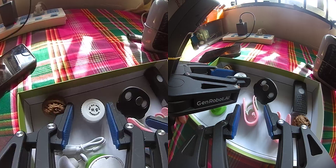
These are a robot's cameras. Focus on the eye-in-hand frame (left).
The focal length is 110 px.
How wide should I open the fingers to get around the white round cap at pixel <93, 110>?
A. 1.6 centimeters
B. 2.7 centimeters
B. 2.7 centimeters
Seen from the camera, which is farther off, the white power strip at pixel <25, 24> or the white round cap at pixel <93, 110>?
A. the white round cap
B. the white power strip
B. the white power strip
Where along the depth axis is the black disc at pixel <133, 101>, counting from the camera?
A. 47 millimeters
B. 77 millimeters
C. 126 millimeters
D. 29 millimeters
C. 126 millimeters
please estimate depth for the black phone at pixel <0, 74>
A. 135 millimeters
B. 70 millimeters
A. 135 millimeters
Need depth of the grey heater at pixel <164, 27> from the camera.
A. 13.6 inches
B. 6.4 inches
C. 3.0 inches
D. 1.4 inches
B. 6.4 inches
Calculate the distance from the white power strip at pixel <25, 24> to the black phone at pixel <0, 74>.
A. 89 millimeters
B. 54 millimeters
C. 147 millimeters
C. 147 millimeters
